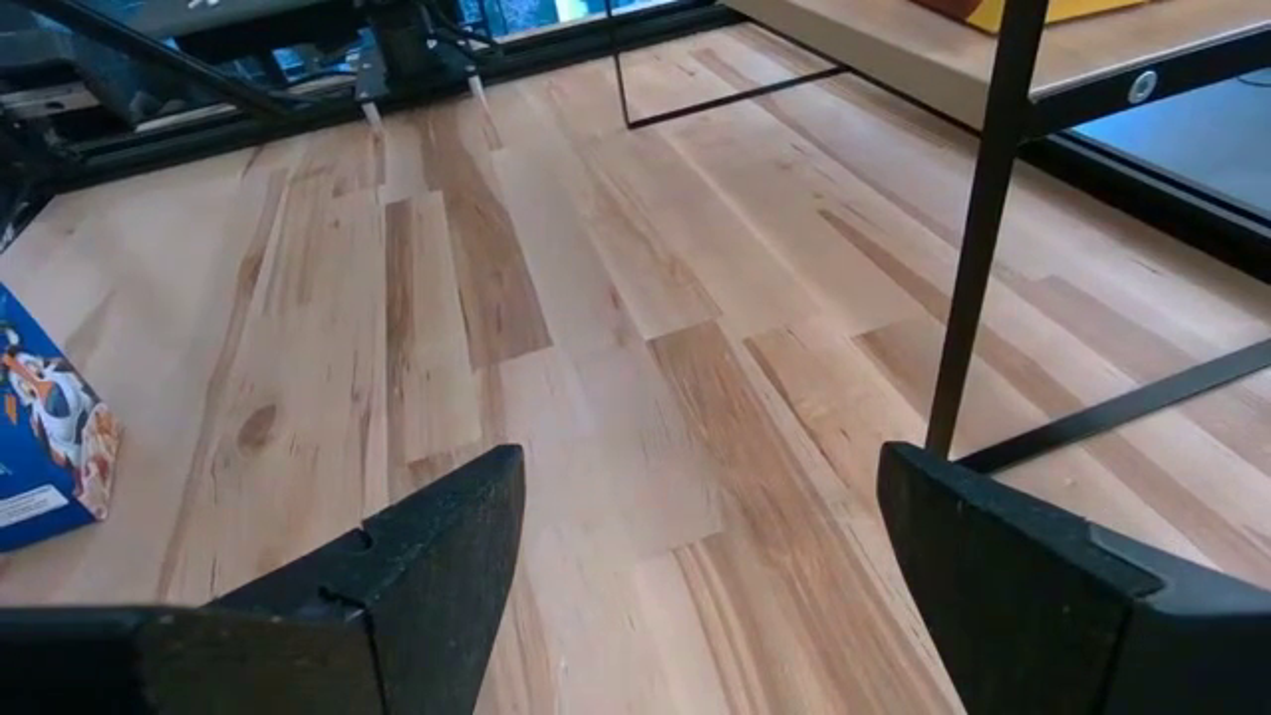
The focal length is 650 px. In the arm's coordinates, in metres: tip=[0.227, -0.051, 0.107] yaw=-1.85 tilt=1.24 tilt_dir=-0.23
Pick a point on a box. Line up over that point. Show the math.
Box: at (60, 428)
Going straight down, the gripper lands: below the picture
Offset right in the picture ≈ -0.290 m
Offset up in the picture ≈ 0.127 m
Picture right, in the arm's axes = (cos(yaw), sin(yaw)) = (cos(-1.85), sin(-1.85)) = (-0.276, -0.961)
Picture up, in the arm's axes = (-sin(yaw), cos(yaw)) = (0.961, -0.276)
Move = offset right × picture right + offset up × picture up = -0.290 × (-0.276, -0.961) + 0.127 × (0.961, -0.276) = (0.202, 0.244) m
Target = tip + move = (0.227, -0.051) + (0.202, 0.244) = (0.429, 0.193) m
Length of the move = √(0.202² + 0.244²) = 0.317 m
Already lined up (within 0.02 m)? 0.317 ≥ 0.02, so no
